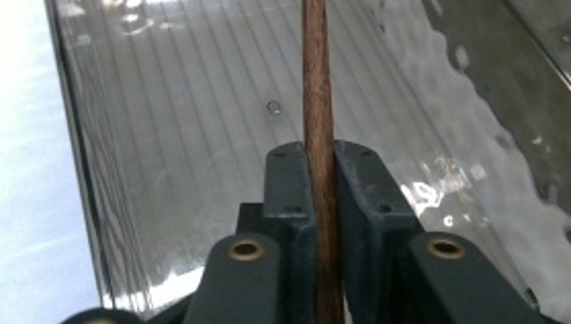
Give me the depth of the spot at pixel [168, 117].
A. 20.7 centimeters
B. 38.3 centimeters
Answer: A
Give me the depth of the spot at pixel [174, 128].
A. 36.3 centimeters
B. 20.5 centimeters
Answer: B
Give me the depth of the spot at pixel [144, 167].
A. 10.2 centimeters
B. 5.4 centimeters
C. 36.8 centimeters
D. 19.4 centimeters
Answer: D
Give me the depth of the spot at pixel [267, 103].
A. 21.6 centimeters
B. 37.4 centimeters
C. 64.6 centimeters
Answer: A
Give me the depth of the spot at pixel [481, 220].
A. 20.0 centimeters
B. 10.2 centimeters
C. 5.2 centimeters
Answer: A
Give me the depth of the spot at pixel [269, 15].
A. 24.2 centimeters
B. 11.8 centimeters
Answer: A
